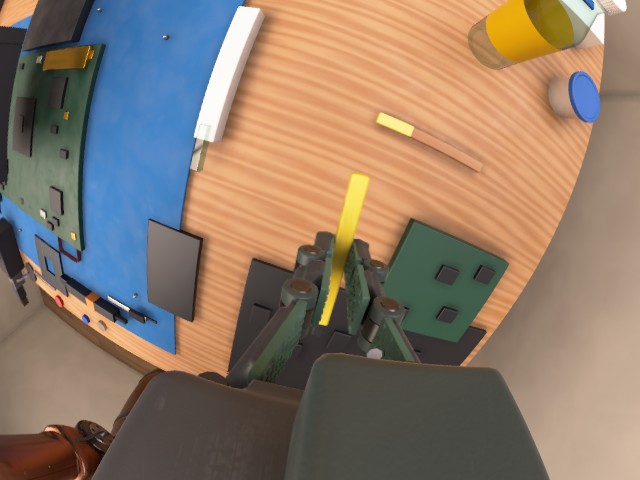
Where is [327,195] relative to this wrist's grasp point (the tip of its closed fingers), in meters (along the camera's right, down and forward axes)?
(-0.003, -0.071, 0.156)

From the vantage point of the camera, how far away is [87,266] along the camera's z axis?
0.397 metres

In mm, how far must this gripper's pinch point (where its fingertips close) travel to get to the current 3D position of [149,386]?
141

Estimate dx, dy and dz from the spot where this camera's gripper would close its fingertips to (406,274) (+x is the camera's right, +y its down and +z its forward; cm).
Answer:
(10.3, 3.1, 16.6)

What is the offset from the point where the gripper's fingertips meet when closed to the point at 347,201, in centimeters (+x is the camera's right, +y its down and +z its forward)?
(0.5, -4.0, -0.7)

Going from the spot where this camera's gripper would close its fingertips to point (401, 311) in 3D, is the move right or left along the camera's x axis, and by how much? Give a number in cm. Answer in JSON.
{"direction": "right", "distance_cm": 2.4}

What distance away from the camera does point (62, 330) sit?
5.142 feet

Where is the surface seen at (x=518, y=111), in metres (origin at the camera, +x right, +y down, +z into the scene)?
(0.276, -0.179, 0.260)

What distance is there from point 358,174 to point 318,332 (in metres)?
0.129

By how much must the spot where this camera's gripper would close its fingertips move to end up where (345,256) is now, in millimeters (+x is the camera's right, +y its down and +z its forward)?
(5, -4, 7)

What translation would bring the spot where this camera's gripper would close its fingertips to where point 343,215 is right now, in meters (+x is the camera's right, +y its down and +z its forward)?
(0.002, -0.031, -0.004)

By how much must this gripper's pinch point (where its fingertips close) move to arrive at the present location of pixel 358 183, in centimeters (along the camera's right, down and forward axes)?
(1.1, -5.0, -1.2)

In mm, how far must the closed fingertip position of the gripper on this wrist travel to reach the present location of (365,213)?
175

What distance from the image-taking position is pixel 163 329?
433 millimetres

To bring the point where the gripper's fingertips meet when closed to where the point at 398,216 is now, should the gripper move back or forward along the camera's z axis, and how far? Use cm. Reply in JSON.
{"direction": "forward", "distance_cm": 16.0}

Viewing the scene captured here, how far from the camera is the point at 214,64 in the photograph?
0.859 feet

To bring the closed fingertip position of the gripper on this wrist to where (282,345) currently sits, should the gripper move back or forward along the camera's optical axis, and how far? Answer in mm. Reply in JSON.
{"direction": "back", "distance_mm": 88}

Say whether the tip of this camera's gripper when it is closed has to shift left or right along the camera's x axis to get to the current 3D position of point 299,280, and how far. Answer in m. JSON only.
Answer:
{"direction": "left", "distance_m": 0.022}
